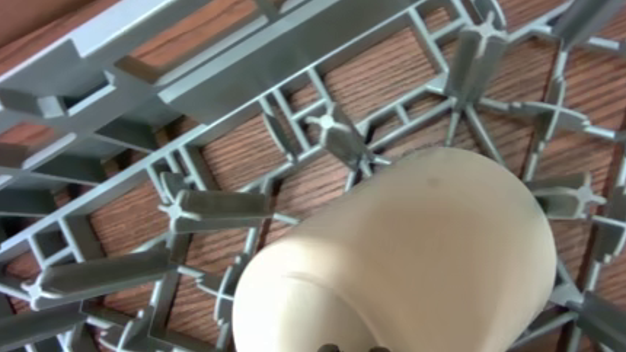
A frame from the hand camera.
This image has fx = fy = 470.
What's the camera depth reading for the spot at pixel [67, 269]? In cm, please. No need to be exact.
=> 16 centimetres.
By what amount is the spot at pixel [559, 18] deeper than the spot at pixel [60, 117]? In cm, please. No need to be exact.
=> 3 centimetres.
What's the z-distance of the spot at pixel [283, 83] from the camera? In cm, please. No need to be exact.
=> 22 centimetres.
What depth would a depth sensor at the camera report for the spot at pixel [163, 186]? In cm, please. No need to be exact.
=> 22 centimetres.
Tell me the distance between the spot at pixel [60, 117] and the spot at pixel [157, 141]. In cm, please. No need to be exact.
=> 7 centimetres.
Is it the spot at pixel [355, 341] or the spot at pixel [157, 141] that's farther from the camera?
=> The spot at pixel [157, 141].
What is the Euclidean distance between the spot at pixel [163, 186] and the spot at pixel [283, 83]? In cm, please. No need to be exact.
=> 7 centimetres.
